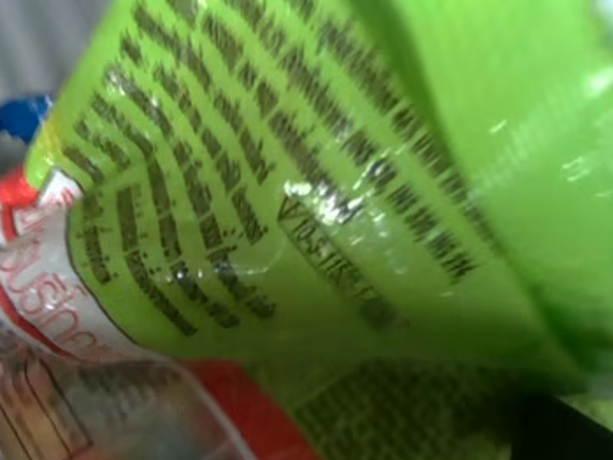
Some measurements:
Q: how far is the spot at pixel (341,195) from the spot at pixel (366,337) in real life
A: It's about 2.2 cm.
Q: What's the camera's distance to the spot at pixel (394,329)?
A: That's 8.0 cm.
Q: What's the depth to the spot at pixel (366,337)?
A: I'd say 8.1 cm.
